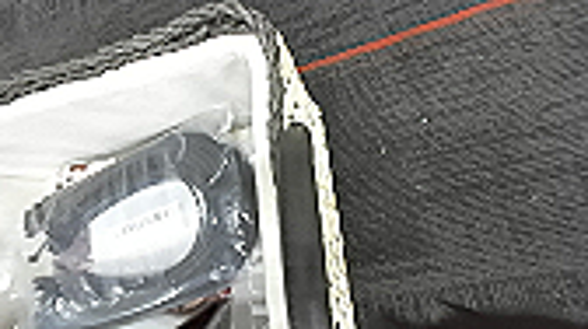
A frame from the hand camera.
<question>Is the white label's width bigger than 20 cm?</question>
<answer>nope</answer>
